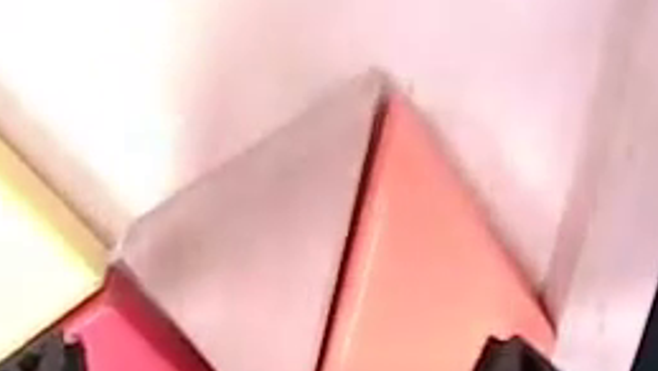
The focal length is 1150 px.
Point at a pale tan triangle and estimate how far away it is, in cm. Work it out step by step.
Pixel: (240, 260)
Edge pixels: (143, 218), (340, 266)
Apparent size = √((340 − 143)² + (266 − 218)²) = 203 px
Real size ≈ 2.4 cm
Distance from the camera = focal length × real size / apparent size = 1150 × 2.4 / 203 = 13.6 cm
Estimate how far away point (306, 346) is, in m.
0.14
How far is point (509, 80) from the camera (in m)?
0.13
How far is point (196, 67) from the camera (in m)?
0.13
